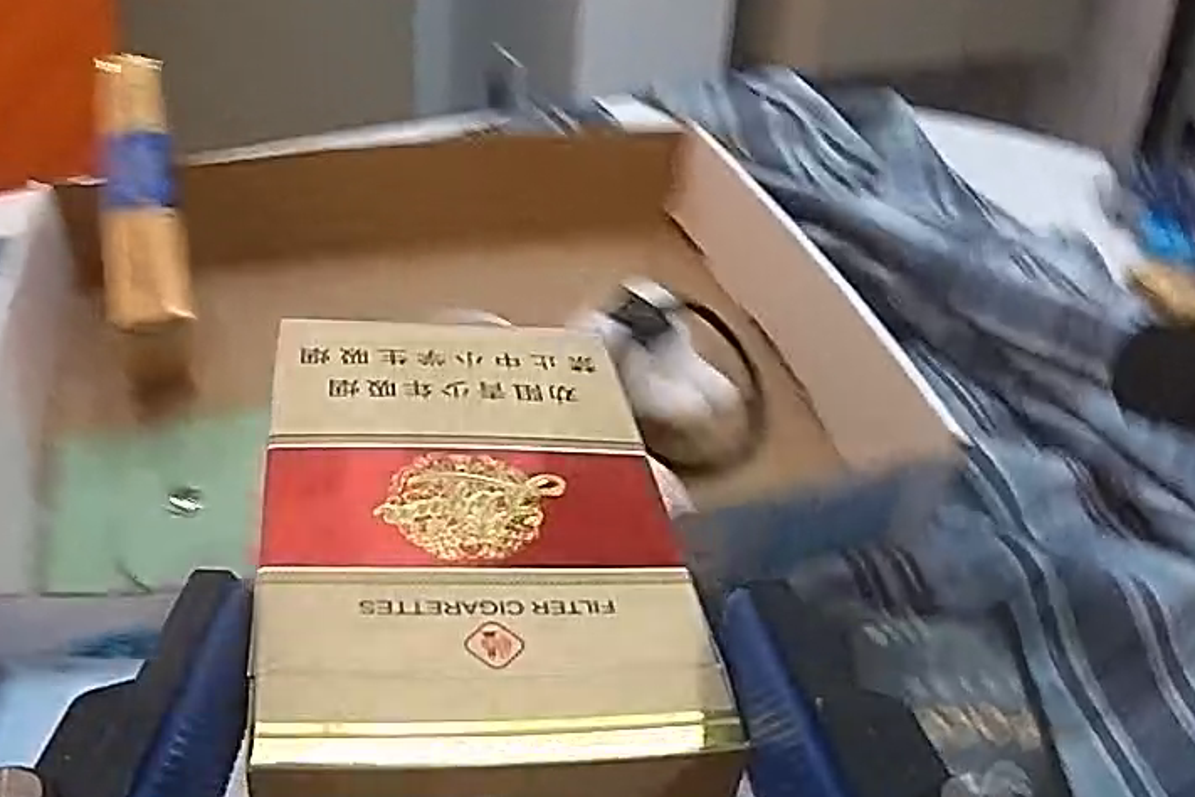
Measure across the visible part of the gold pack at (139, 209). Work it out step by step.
Physical size ≈ 10.2 cm
Endpoints: (124, 53), (157, 393)
Size in the image = √((157 − 124)² + (393 − 53)²) = 342 px
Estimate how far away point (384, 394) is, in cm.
14.6
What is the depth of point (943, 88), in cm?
214.1
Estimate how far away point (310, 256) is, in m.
0.361
